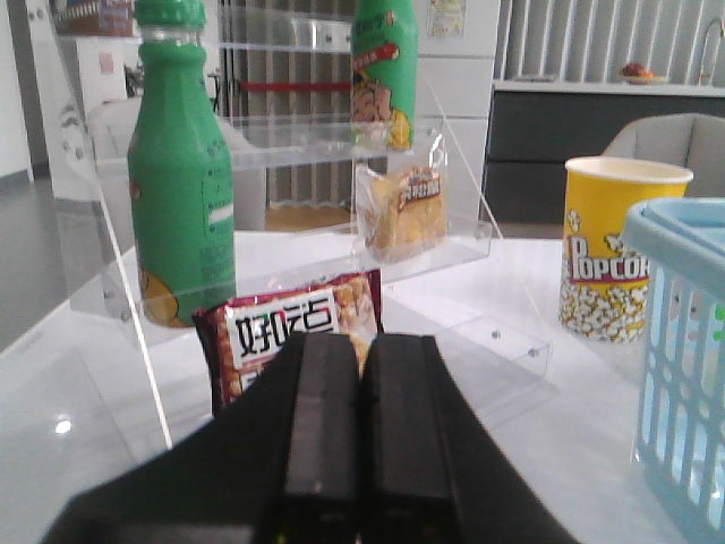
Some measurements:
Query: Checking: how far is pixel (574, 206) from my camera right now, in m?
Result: Approx. 0.577 m
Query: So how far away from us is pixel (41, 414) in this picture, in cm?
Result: Approx. 44.9 cm
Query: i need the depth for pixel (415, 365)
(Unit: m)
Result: Approx. 0.101 m
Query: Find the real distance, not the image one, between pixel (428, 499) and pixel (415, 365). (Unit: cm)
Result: Approx. 3.4 cm
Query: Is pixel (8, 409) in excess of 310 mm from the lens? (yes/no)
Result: Yes
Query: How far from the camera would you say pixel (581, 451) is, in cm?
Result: Approx. 42.5 cm
